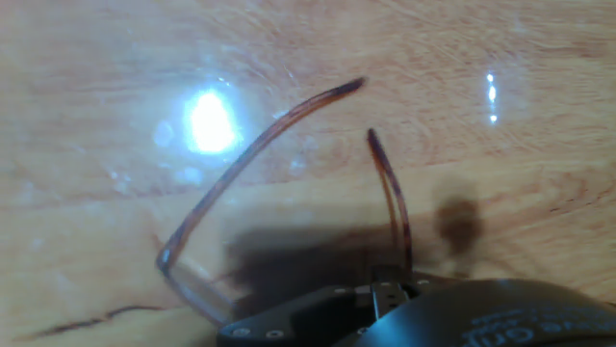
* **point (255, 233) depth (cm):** 22.1
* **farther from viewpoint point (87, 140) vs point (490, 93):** point (490, 93)
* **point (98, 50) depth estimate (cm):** 20.8
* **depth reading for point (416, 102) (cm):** 23.7
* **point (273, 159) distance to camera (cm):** 22.2
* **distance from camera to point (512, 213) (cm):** 24.8
